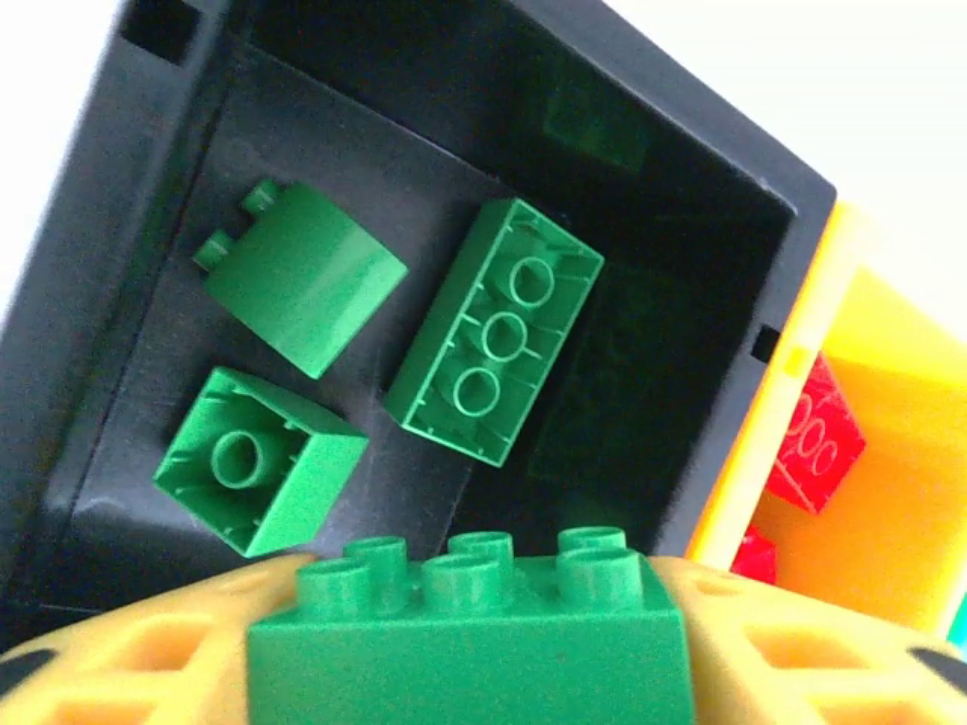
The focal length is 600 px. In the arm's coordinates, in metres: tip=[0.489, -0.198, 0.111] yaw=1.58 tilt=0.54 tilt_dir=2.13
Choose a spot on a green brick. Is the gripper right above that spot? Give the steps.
Green brick: pixel (475, 635)
Where the gripper would land: (360, 462)
Offset right in the picture ≈ -0.013 m (as if seen from straight overhead; perspective puts the point's pixel right of the landing spot)
Offset up in the picture ≈ 0.012 m (as if seen from straight overhead; perspective puts the point's pixel below the landing spot)
Picture right, in the arm's axes = (cos(yaw), sin(yaw)) = (cos(1.58), sin(1.58)) = (-0.009, 1.000)
Picture up, in the arm's axes = (-sin(yaw), cos(yaw)) = (-1.000, -0.009)
Move = offset right × picture right + offset up × picture up = -0.013 × (-0.009, 1.000) + 0.012 × (-1.000, -0.009) = (-0.012, -0.013) m
New position = tip + move = (0.489, -0.198) + (-0.012, -0.013) = (0.477, -0.211) m
Length of the move = √((-0.012)² + (-0.013)²) = 0.018 m
Lined up (within 0.02 m)? 0.018 < 0.02, so yes
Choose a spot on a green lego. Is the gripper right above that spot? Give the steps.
Green lego: pixel (260, 461)
Where the gripper would land: (360, 462)
Offset right in the picture ≈ -0.025 m
Offset up in the picture ≈ 0.006 m
Picture right, in the arm's axes = (cos(yaw), sin(yaw)) = (cos(1.58), sin(1.58)) = (-0.009, 1.000)
Picture up, in the arm's axes = (-sin(yaw), cos(yaw)) = (-1.000, -0.009)
Move = offset right × picture right + offset up × picture up = -0.025 × (-0.009, 1.000) + 0.006 × (-1.000, -0.009) = (-0.006, -0.025) m
New position = tip + move = (0.489, -0.198) + (-0.006, -0.025) = (0.483, -0.223) m
Length of the move = √((-0.006)² + (-0.025)²) = 0.026 m
Lined up (within 0.02 m)? 0.026 ≥ 0.02, so no
